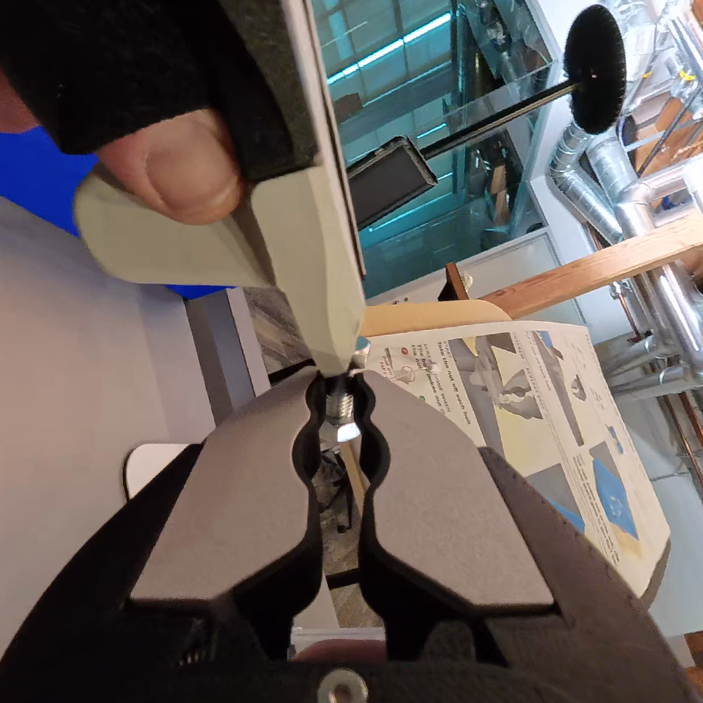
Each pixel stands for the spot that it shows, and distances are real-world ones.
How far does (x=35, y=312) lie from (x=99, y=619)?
0.288 m

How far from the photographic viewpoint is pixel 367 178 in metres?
1.338

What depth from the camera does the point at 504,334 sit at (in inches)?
16.54

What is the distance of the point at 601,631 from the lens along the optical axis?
0.188 feet

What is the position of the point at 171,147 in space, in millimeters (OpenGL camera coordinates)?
(-32, 36, -80)

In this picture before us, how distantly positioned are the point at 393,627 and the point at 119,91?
4.07 inches

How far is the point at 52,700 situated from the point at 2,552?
0.690 ft

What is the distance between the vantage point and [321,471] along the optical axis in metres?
3.055

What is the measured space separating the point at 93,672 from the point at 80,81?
89 millimetres

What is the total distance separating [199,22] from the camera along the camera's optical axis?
0.241 ft

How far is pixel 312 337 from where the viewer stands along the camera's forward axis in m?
0.108

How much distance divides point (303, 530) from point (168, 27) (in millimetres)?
86

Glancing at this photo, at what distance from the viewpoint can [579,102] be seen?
1.844 m

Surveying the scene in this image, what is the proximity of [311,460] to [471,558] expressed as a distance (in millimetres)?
45

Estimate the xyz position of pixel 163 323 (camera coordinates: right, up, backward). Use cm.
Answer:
(-18.5, 2.3, -42.0)

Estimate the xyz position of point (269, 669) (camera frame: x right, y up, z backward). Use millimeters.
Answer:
(-10, -40, -48)

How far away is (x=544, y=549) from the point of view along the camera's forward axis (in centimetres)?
7.0

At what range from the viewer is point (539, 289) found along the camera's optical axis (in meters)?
2.683
